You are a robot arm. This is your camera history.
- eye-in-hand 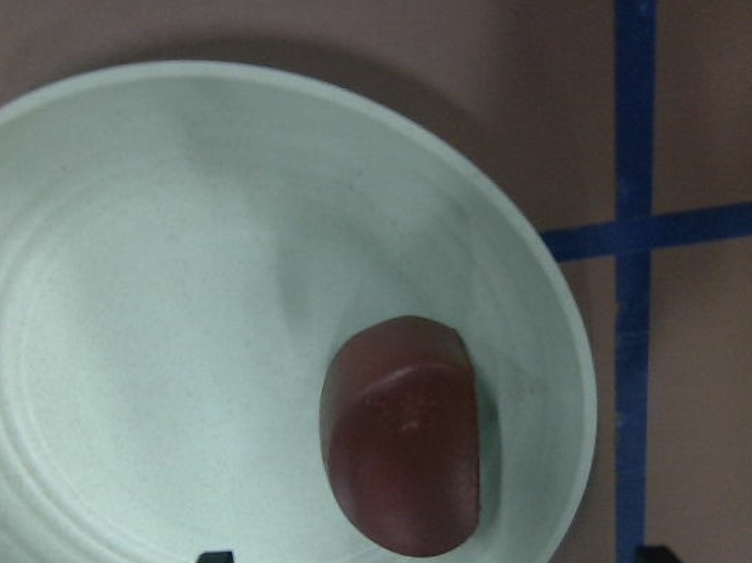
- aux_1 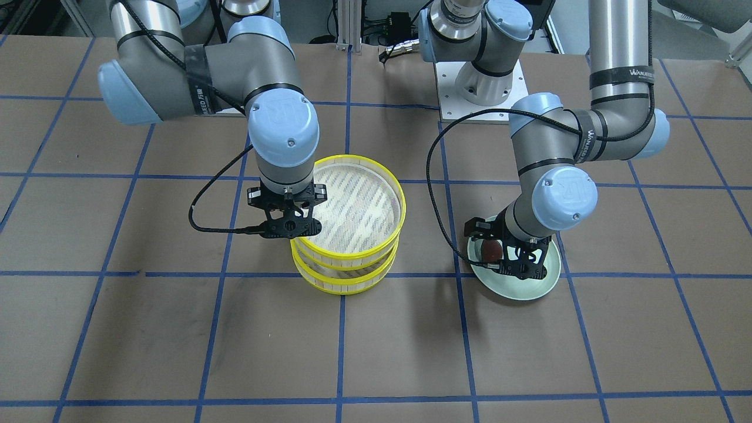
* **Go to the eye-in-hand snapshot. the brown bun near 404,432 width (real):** 4.1 cm
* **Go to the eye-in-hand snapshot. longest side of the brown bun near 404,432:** 6.5 cm
